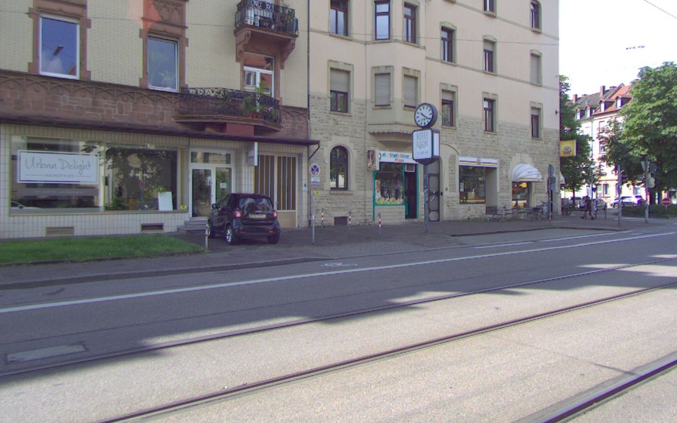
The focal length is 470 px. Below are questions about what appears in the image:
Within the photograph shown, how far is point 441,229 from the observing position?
19999 millimetres

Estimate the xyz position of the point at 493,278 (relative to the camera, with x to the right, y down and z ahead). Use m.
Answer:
(2.78, 1.15, 8.82)

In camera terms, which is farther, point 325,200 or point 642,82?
point 642,82

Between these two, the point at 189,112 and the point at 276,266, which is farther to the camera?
the point at 189,112

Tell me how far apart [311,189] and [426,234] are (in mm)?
5590

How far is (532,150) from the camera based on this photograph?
105ft

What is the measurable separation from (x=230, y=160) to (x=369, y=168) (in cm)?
709

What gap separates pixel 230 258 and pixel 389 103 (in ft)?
44.5

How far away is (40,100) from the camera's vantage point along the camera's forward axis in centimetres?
1446

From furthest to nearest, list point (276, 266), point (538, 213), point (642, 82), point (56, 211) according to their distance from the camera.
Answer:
point (642, 82) → point (538, 213) → point (56, 211) → point (276, 266)

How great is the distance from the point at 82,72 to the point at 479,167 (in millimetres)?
23037

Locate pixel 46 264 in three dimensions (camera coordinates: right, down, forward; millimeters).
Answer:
(-6026, 1066, 9456)

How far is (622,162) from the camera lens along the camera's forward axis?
153ft

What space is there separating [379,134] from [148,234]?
12927 millimetres

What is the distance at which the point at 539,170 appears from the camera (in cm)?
3262

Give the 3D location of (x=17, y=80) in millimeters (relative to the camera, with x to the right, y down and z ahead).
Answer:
(-10054, -3933, 14022)

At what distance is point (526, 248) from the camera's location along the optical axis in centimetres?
1484

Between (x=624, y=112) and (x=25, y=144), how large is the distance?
162 feet

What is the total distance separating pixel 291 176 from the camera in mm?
20844

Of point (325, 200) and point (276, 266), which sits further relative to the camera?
point (325, 200)

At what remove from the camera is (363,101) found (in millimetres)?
22816

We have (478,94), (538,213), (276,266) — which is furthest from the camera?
(538,213)

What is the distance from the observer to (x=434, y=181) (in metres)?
26.7
